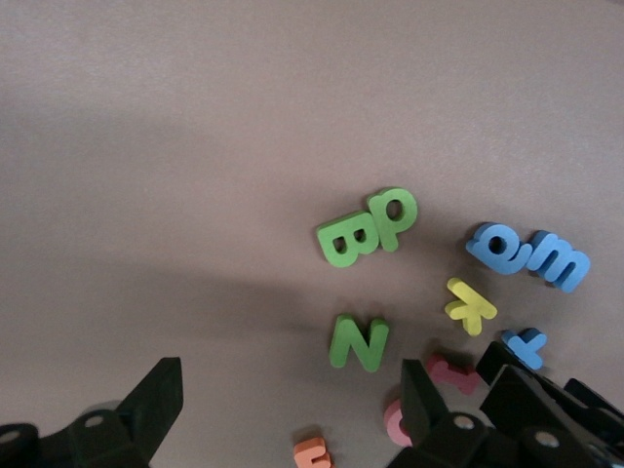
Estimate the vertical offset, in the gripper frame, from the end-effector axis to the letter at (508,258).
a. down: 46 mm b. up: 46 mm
b

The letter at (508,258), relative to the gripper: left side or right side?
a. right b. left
a

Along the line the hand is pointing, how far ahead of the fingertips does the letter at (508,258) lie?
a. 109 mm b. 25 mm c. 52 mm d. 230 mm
c

